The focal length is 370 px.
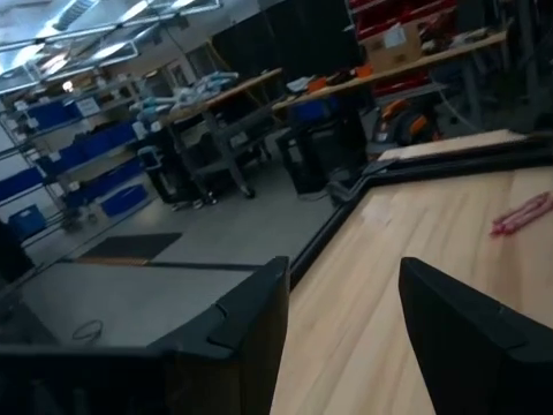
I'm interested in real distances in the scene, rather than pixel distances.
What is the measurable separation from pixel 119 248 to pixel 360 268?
389.3cm

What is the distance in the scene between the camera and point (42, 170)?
4506mm

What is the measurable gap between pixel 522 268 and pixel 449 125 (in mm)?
2905

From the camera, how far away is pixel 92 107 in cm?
502.5

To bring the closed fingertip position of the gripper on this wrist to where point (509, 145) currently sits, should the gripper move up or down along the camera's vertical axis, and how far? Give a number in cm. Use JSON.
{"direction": "up", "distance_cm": 12.1}

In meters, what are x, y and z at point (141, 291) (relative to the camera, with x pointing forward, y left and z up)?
(2.799, 0.970, -0.606)

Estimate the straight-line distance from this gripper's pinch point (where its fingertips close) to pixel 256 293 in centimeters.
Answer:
3.8

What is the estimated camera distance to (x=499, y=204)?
0.473 meters

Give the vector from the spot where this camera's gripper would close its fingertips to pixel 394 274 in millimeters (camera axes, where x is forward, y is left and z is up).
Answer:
(331, -122, -62)

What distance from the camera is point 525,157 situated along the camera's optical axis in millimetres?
527

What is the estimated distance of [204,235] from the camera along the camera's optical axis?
332.8 centimetres

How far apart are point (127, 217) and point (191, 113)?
2.154 metres

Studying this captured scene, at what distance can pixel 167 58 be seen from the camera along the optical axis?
17.881 ft

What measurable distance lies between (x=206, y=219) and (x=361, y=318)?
133.89 inches

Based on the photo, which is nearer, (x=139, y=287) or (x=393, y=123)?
(x=393, y=123)

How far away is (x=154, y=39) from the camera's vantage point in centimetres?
540.4

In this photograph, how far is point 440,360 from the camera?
77mm

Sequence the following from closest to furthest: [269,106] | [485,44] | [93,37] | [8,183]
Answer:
[485,44]
[269,106]
[8,183]
[93,37]

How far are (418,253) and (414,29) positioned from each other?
2.344 m

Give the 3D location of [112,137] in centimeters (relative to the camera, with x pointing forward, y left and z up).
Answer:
(477.0, 198.7, 84.9)

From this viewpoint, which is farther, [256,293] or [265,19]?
[265,19]

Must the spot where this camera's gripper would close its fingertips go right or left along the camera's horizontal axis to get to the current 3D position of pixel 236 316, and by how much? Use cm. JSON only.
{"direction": "left", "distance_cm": 2.8}

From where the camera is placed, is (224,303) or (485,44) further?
(485,44)

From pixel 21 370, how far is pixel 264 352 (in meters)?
0.044

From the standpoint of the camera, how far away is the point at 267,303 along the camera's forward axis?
0.245 ft

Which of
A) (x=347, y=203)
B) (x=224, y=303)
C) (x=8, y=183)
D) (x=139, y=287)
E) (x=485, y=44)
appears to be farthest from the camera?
(x=8, y=183)

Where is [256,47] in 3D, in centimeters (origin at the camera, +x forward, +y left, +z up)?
(491.6, 25.1, 207.7)
